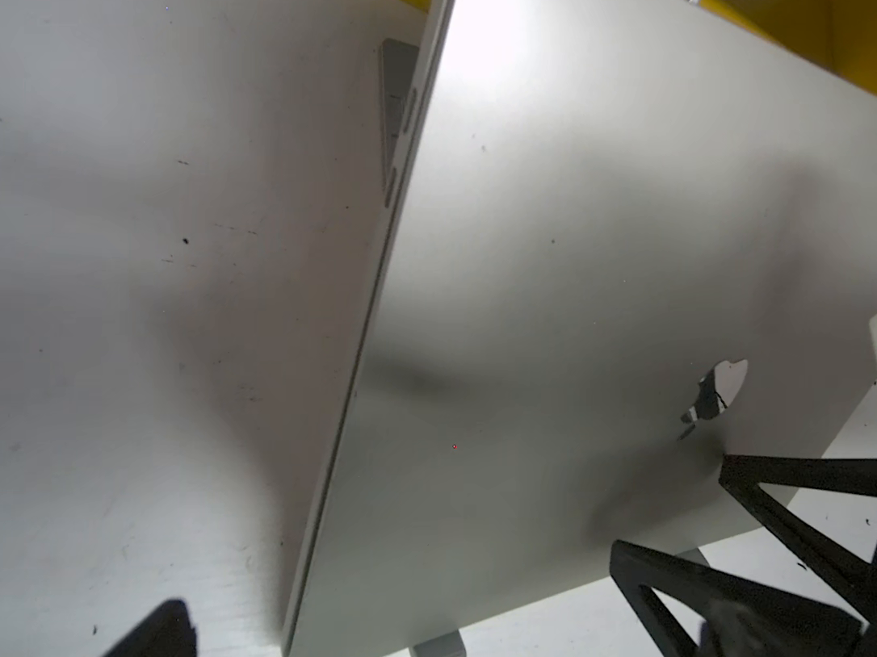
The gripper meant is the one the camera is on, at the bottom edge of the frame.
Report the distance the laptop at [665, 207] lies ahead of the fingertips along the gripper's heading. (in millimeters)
about 77mm
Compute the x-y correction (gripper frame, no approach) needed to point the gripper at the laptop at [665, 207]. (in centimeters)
5.5cm to the right and 4.8cm up
